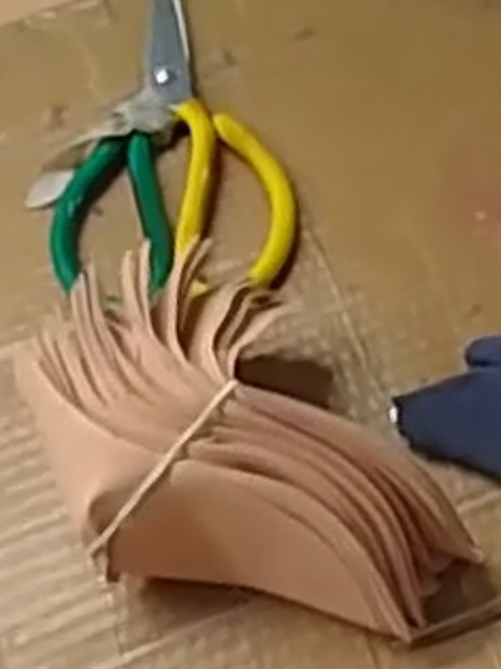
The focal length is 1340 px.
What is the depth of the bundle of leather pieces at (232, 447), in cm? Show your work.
Edges: (85, 270), (418, 633)
Actual span ~ 17.3 cm
Span in pixels = sqrt((418 - 85)**2 + (633 - 270)**2) = 493 px
Depth = focal length * actual span / span in pixels = 1340 * 17.3 / 493 = 47.0 cm
